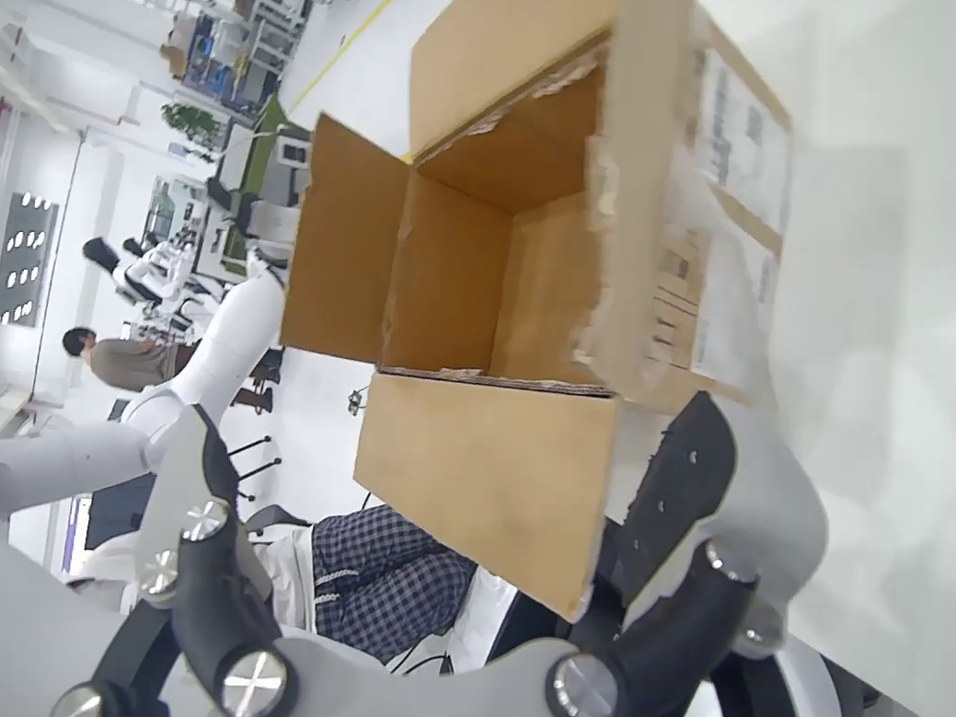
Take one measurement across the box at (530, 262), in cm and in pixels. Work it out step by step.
True span ~ 45.4 cm
Edges: (356, 477), (718, 33)
Span in the image = sqrt((718 - 356)**2 + (477 - 33)**2) = 573 px
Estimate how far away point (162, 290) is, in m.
2.948
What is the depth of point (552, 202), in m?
0.496
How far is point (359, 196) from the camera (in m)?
0.444
